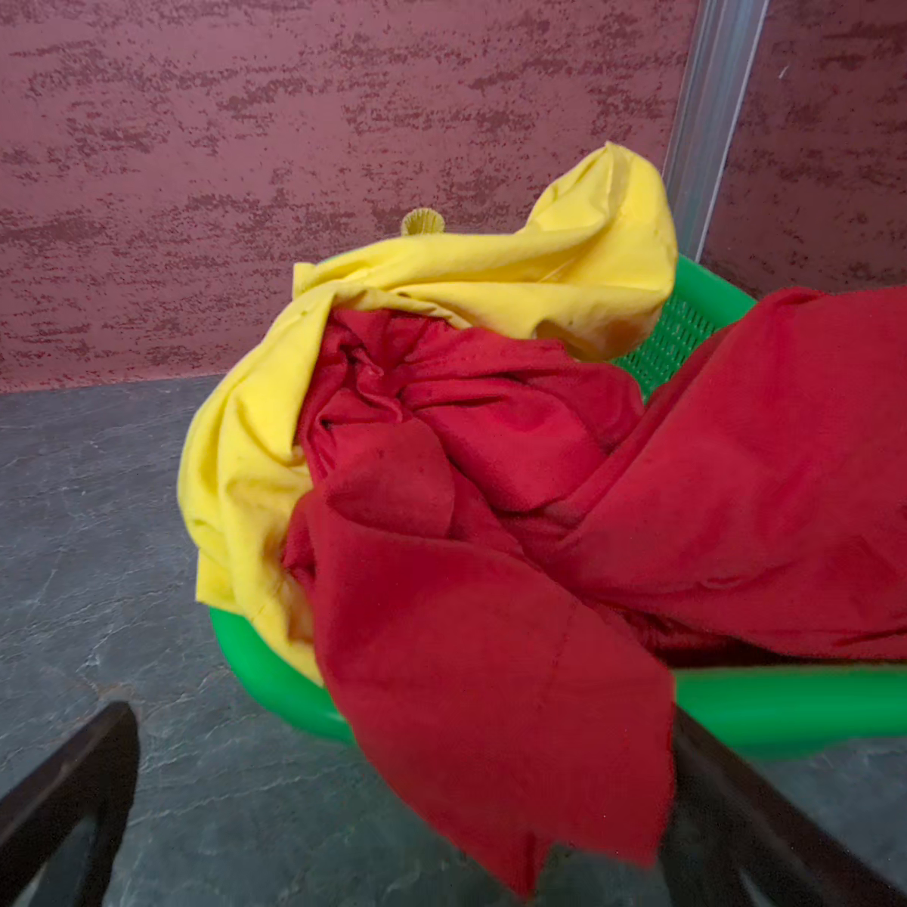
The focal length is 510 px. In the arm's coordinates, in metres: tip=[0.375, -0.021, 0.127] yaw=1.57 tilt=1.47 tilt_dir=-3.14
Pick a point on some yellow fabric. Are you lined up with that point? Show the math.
Yellow fabric: at (577, 278)
Spot straight below the gripper: (374, 731)
Gap right in the picture ~ 0.080 m
Gap up in the picture ~ 0.138 m
Picture right, in the arm's axes = (cos(yaw), sin(yaw)) = (cos(1.57), sin(1.57)) = (0.001, 1.000)
Picture up, in the arm's axes = (-sin(yaw), cos(yaw)) = (-1.000, 0.001)
Move = gap right * picture right + gap up * picture up = 0.080 * (0.001, 1.000) + 0.138 * (-1.000, 0.001) = (-0.138, 0.080) m
Target = tip + move = (0.375, -0.021) + (-0.138, 0.080) = (0.237, 0.059) m
Distance to move = sqrt((-0.138)**2 + 0.080**2) = 0.160 m
Lined up (within 0.02 m)? 0.160 >= 0.02, so no
